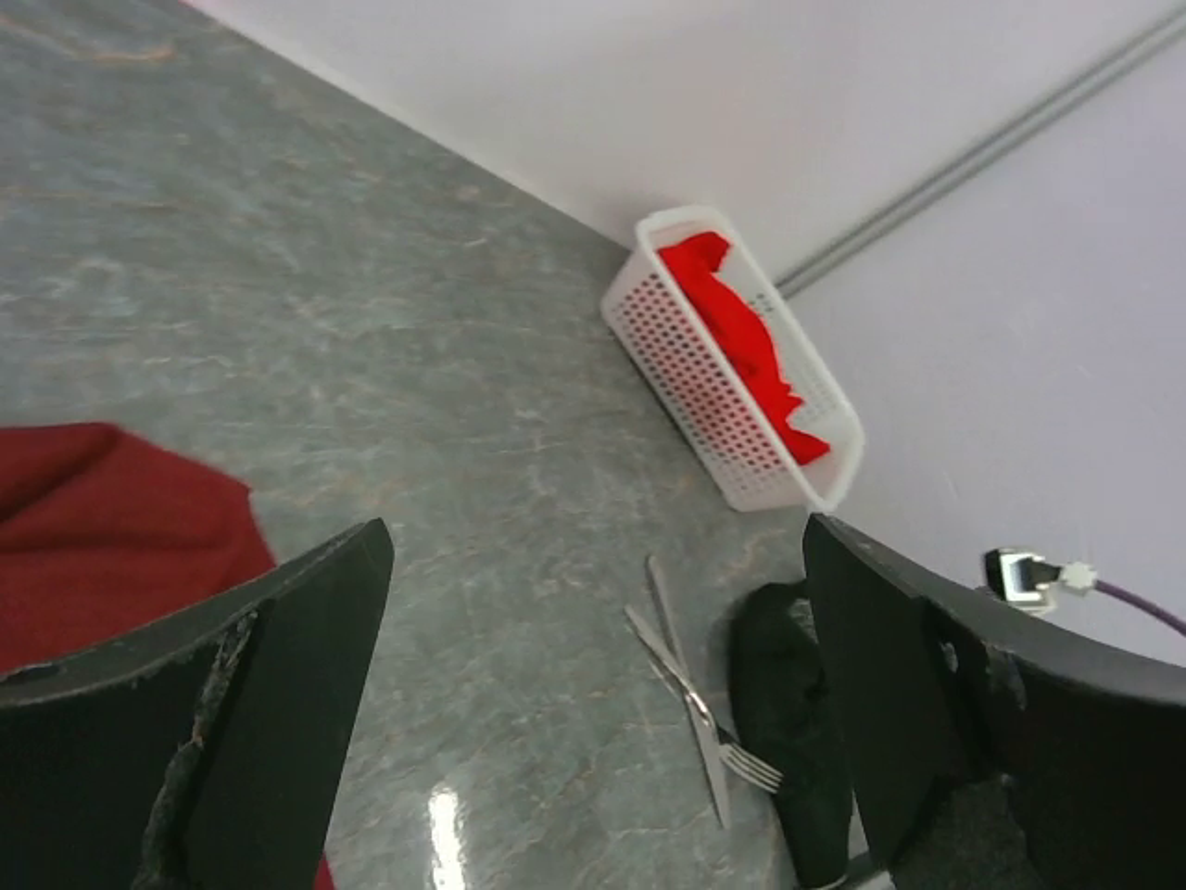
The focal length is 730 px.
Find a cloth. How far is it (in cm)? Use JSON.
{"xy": [693, 260], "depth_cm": 85.0}
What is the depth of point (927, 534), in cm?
86.5
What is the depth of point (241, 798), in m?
0.089
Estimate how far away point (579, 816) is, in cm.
46.9
